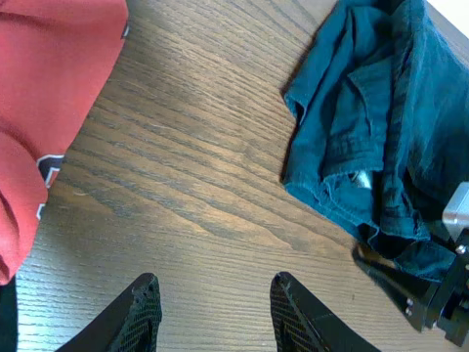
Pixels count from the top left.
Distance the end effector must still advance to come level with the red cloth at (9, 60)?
107 mm
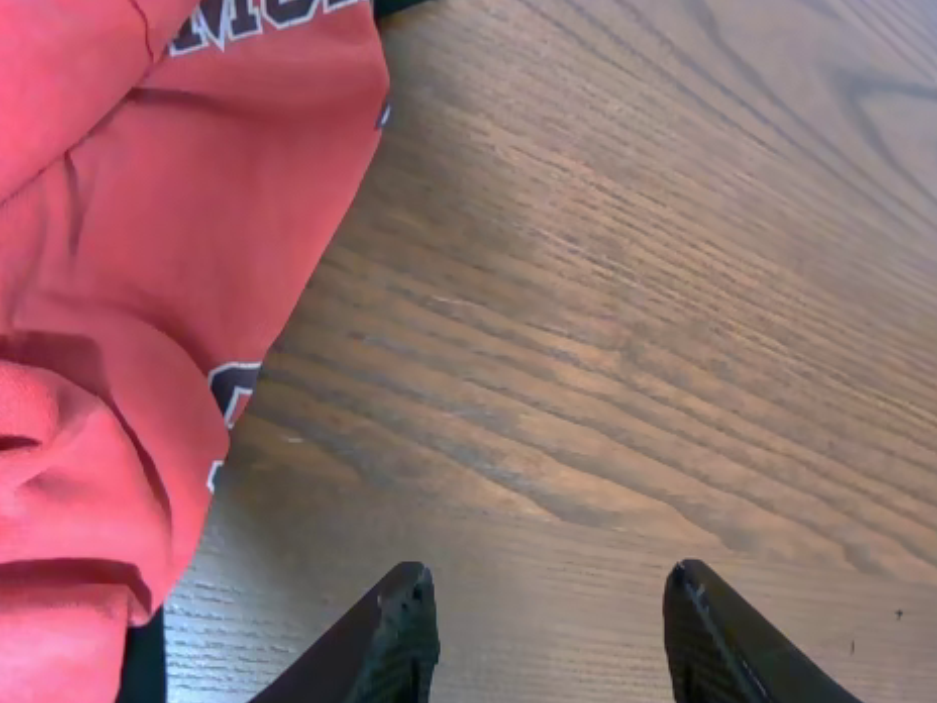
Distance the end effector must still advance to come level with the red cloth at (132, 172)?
106 mm
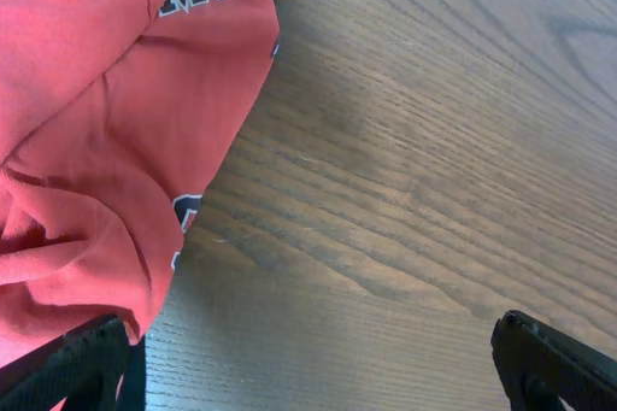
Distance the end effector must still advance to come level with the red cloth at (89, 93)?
89 mm
